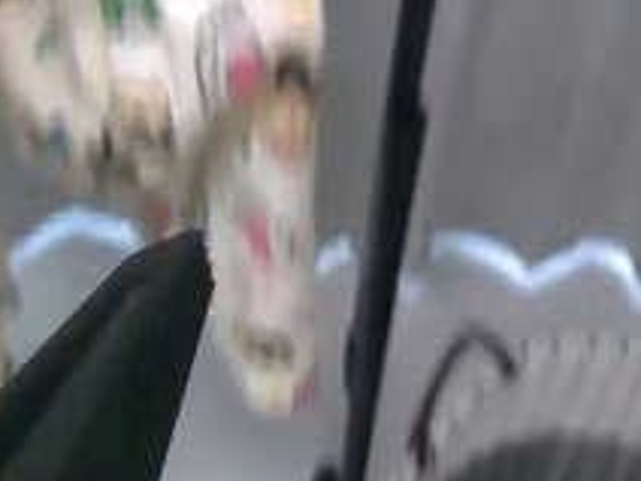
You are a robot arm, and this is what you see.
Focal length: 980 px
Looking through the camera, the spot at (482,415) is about 0.891 m away.
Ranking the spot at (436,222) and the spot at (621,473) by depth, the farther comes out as the spot at (436,222).
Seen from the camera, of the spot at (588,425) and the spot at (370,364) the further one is the spot at (588,425).
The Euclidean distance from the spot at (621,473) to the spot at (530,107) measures 0.547 m.
